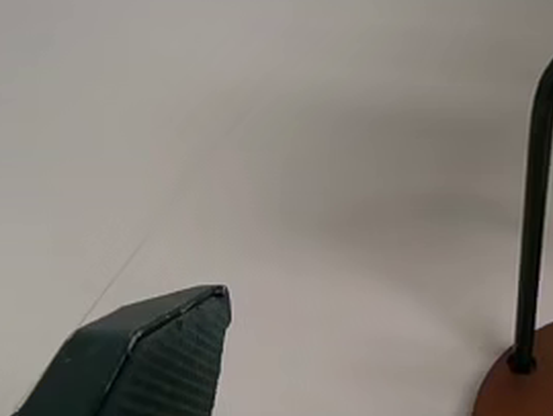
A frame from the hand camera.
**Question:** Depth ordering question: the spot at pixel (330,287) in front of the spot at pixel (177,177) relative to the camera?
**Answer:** yes

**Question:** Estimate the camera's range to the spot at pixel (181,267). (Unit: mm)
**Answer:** 330 mm

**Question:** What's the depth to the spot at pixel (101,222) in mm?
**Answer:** 362 mm

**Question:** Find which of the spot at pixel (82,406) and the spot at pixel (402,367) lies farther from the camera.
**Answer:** the spot at pixel (402,367)

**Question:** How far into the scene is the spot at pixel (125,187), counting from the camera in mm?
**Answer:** 382 mm

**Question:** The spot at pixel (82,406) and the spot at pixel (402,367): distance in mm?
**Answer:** 210 mm

